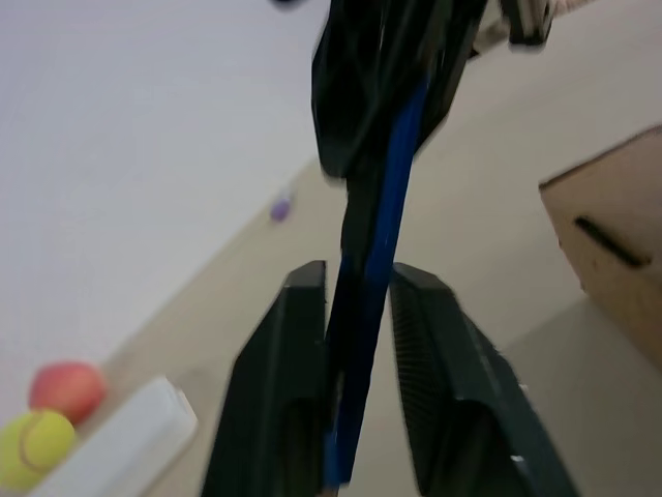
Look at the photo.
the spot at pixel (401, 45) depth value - 8.0cm
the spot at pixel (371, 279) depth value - 8.8cm
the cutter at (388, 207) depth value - 8.6cm
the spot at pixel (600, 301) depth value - 17.9cm
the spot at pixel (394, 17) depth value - 8.1cm
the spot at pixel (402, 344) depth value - 8.3cm
